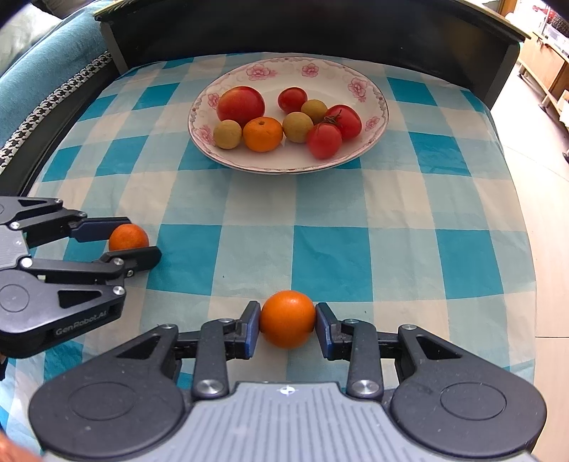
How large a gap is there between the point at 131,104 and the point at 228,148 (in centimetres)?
21.6

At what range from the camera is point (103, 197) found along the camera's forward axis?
217mm

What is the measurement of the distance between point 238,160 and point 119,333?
0.169 m

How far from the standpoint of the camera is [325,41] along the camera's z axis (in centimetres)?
27.5

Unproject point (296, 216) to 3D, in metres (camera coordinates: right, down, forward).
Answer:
(0.007, -0.023, 0.200)

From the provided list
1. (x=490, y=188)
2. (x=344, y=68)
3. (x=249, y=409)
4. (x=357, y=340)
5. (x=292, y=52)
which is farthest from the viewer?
(x=292, y=52)

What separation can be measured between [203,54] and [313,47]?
17.2 cm

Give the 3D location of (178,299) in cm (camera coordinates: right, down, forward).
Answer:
(-7.9, 3.8, 17.8)

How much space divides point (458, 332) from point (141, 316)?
23.1cm

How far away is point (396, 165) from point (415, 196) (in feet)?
0.115

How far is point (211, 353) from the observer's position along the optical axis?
0.236 ft

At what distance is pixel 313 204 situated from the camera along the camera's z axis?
20.3 centimetres

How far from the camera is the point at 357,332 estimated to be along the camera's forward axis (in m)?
0.089

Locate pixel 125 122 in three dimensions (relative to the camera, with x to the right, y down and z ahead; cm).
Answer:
(-20.6, -16.0, 26.4)

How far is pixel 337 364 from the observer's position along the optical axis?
15.4 centimetres

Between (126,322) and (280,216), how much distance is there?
0.146m

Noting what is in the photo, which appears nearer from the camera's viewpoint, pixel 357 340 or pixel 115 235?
pixel 357 340

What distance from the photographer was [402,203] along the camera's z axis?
0.197m

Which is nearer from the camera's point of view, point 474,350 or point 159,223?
point 474,350

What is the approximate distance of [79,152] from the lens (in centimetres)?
24.6

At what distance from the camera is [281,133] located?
0.205 m

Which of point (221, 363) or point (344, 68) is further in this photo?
point (344, 68)

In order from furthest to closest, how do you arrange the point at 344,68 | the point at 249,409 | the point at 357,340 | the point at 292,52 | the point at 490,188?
the point at 292,52 > the point at 344,68 > the point at 490,188 > the point at 357,340 > the point at 249,409
